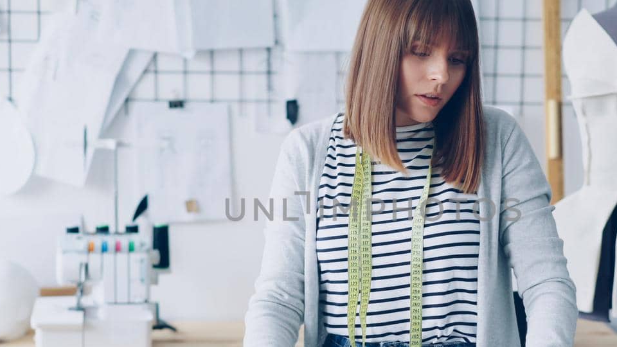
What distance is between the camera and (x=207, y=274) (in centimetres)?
269

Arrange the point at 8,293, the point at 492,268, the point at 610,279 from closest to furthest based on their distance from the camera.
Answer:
the point at 492,268, the point at 610,279, the point at 8,293

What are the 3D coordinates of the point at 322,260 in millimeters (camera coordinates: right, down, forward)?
(23, 144, 1452)

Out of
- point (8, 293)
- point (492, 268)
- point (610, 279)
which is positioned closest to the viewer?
point (492, 268)

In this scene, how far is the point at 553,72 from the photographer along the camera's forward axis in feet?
8.55

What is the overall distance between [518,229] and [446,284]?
15cm

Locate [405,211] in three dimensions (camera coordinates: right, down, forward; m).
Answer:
(0.16, 0.06, 1.45)

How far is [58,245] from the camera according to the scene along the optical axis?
2.26m

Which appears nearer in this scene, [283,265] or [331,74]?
[283,265]

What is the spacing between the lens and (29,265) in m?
2.66

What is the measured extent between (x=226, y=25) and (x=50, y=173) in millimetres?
672

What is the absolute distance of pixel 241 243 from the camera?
2.69m

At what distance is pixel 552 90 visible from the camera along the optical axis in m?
2.61

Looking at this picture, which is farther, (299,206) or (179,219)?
(179,219)

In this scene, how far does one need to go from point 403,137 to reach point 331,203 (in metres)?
0.17

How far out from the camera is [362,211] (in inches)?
57.4

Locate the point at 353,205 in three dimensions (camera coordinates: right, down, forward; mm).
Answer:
(76, 54, 1461)

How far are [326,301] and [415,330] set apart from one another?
16cm

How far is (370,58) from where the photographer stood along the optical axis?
4.64ft

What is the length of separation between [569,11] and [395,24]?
4.73 ft

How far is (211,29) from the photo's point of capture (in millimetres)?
2604

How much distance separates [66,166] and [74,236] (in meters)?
0.42
